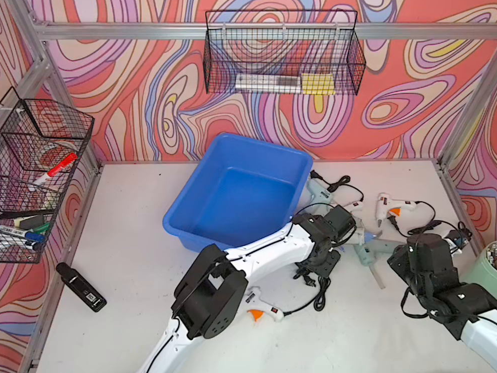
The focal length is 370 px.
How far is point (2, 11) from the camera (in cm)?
82.4
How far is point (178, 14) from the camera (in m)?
0.909
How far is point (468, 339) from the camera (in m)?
0.542
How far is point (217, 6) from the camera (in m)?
0.899
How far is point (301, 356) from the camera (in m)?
0.839
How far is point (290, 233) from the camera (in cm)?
66.8
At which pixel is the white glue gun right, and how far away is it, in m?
(412, 215), 1.090 m
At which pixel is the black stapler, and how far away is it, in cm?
(96, 302), 89.1 cm
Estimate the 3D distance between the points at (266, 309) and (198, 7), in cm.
75.5
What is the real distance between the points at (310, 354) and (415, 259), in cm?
36.1
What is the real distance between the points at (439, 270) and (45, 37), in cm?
101.6
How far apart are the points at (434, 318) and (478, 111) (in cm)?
76.8
